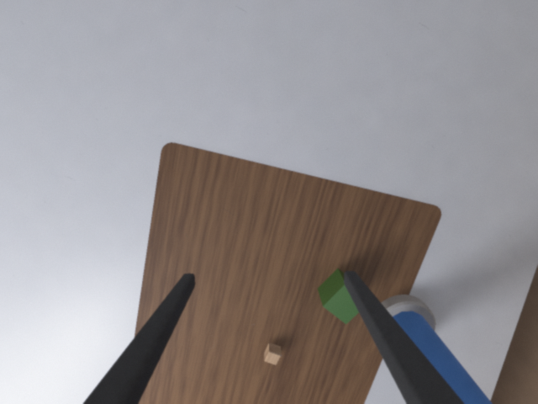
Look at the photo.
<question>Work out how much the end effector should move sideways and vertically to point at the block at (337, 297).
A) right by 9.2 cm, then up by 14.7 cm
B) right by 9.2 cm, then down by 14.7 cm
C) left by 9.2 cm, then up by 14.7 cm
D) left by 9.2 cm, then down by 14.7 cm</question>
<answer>B</answer>
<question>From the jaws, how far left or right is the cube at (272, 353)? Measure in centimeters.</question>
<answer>Right by 0.7 cm</answer>
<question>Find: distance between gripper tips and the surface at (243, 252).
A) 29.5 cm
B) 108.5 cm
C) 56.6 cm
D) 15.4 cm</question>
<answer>A</answer>
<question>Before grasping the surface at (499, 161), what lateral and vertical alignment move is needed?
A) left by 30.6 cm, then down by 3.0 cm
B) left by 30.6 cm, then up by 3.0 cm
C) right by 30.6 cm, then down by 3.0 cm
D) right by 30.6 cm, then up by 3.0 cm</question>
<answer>D</answer>
